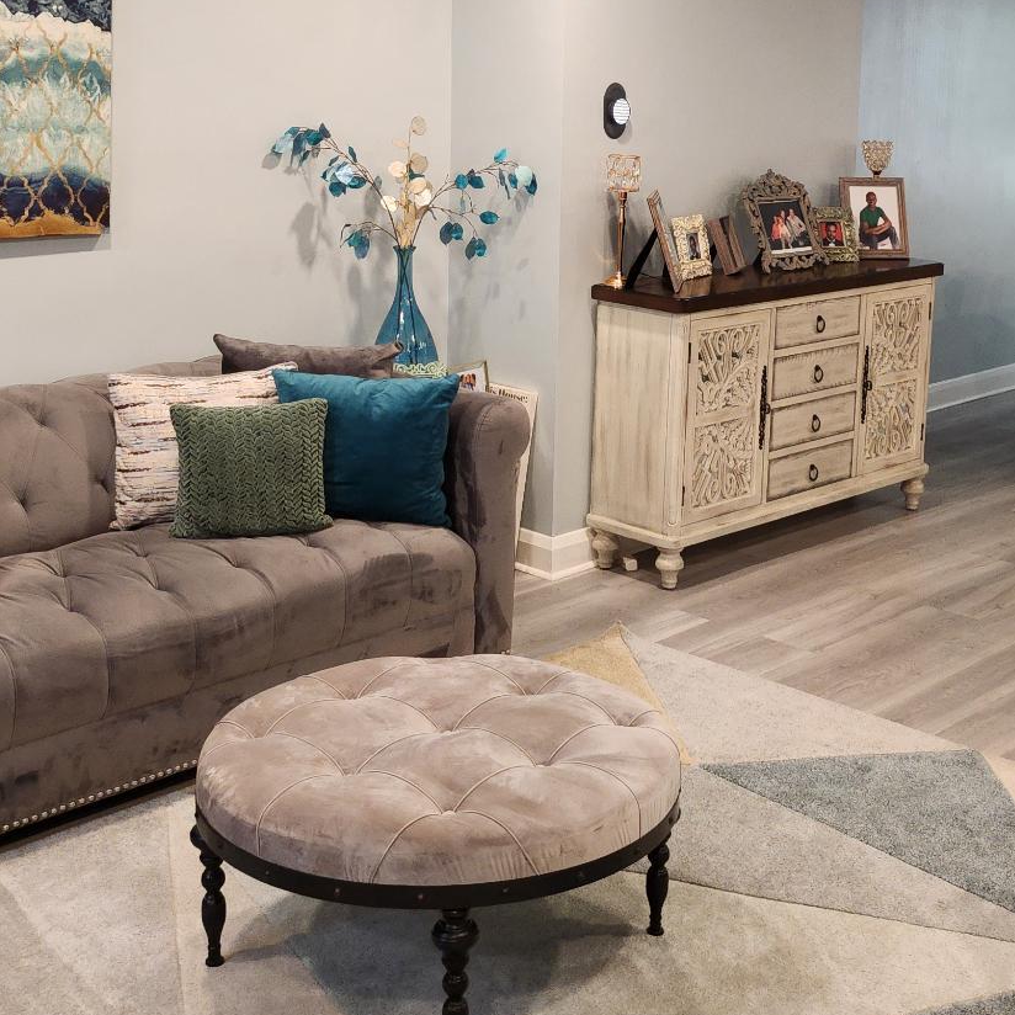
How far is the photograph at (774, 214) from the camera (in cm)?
638.8
